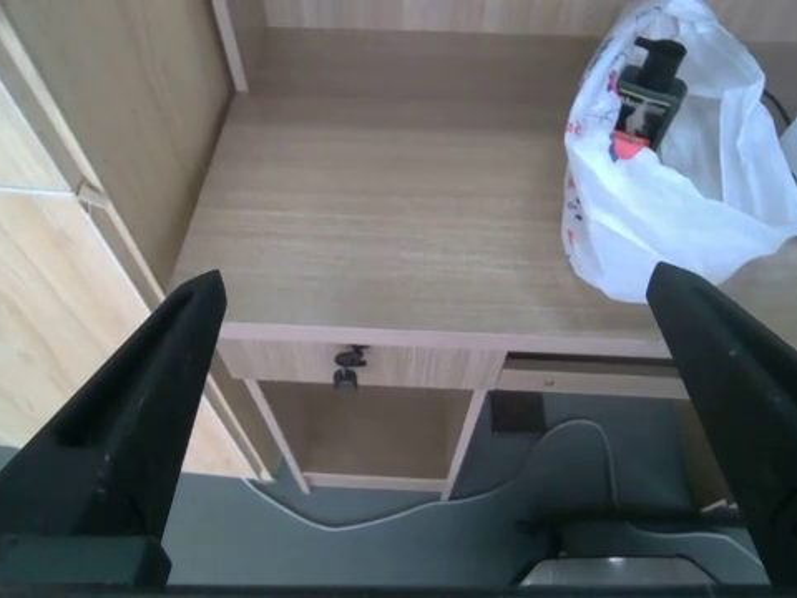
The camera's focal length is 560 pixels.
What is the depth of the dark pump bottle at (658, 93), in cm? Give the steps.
True size ≈ 5.9 cm
Opposite edges: (620, 81), (682, 101)
Apparent size = sqrt((682 - 620)^2 + (101 - 81)^2) = 65 px
Depth = focal length * true size / apparent size = 560 * 5.9 / 65 = 50.8 cm
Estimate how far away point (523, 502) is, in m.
1.099
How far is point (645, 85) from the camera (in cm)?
52.2
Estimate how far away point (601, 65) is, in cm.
51.1
